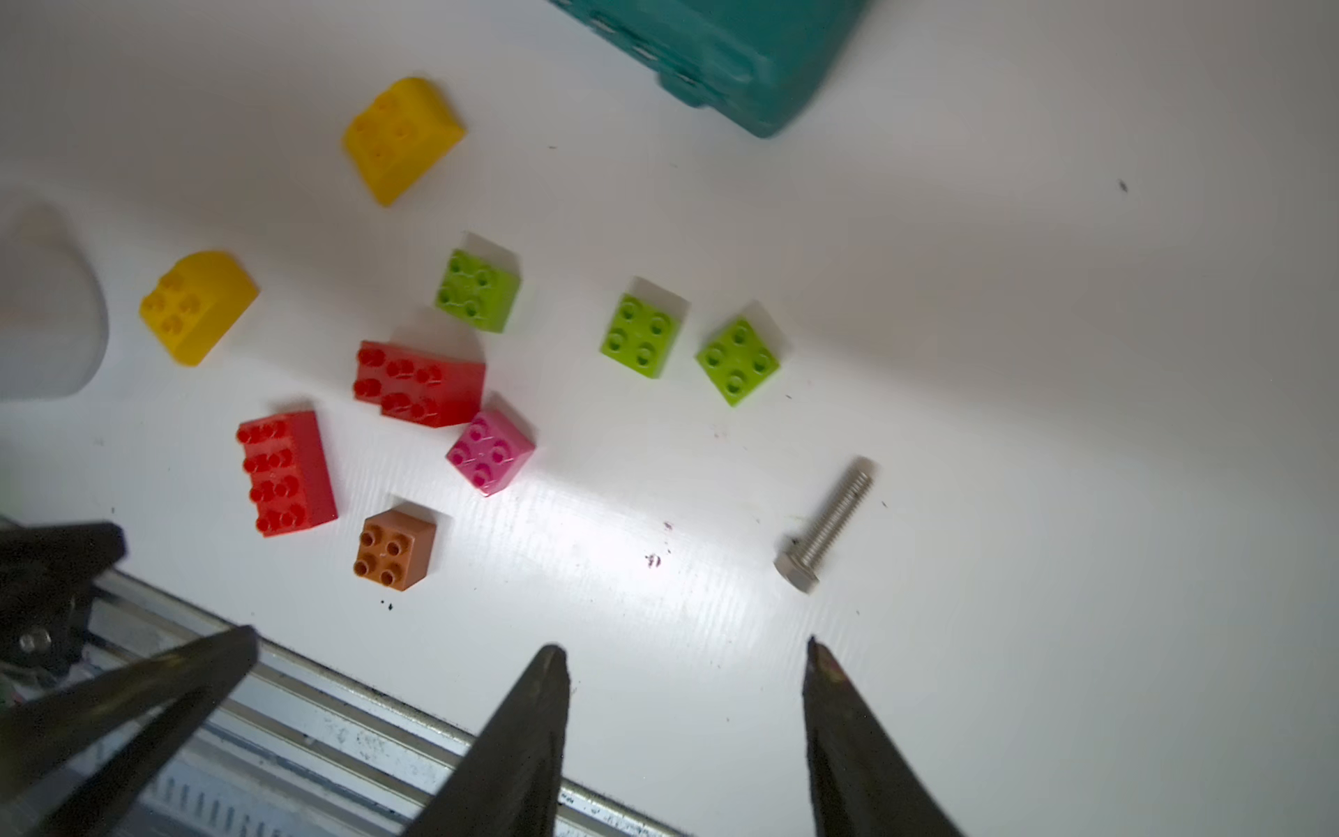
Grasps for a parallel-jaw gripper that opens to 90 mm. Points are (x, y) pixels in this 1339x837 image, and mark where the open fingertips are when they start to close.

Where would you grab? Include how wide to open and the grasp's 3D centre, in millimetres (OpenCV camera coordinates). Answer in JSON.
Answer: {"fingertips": [[149, 261], [244, 357]], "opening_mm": 81, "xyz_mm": [-289, -56, 279]}

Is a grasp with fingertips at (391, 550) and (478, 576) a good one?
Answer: No

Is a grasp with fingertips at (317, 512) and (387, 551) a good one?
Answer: No

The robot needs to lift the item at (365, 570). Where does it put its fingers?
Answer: [[357, 533], [444, 560]]

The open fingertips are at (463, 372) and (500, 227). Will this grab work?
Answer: No

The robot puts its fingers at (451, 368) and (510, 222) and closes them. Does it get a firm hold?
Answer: No

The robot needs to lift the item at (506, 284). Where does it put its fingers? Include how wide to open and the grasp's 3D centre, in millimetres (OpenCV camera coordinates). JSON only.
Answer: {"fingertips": [[440, 276], [526, 313]], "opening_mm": 53, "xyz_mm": [-110, -60, 260]}

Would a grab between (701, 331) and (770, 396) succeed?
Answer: Yes

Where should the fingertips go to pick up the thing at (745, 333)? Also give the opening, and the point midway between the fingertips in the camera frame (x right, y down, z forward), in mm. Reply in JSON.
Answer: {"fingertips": [[696, 397], [776, 329]], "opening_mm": 54, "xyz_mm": [30, -24, 249]}

